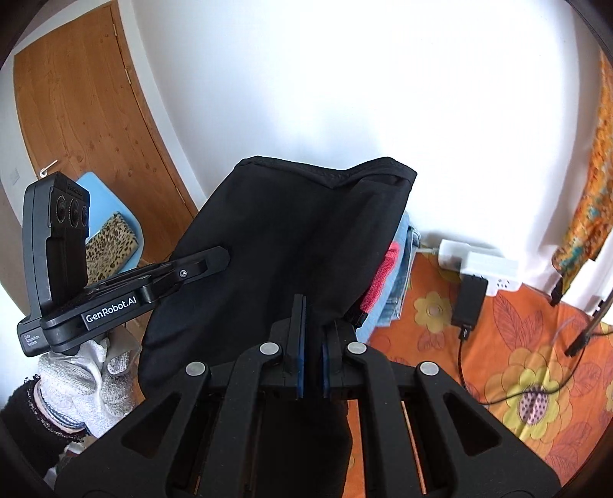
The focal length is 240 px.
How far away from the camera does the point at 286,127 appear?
0.464 m

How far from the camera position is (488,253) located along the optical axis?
28.5 centimetres

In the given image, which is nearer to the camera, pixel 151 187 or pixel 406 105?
pixel 406 105

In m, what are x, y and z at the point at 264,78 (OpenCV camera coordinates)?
(-0.091, -0.345, 0.400)

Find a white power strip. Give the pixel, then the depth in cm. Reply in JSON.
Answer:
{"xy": [479, 264], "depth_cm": 24.7}

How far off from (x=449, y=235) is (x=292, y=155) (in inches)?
14.60

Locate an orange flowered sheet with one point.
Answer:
(517,344)

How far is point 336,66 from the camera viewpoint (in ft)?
0.926

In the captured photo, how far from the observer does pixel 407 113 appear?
0.864 ft

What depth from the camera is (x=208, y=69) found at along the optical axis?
0.502 metres

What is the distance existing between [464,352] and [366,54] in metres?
0.411

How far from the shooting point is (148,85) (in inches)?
36.90

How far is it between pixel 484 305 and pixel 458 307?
69 mm

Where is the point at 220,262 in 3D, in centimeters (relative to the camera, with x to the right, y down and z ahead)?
(-6.3, 1.4, 16.1)

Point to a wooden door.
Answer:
[84, 115]

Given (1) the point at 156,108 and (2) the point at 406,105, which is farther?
(1) the point at 156,108

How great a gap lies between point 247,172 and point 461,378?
1.067 feet

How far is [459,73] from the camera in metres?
0.174

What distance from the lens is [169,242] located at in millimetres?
1388

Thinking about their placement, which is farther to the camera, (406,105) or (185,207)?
(185,207)
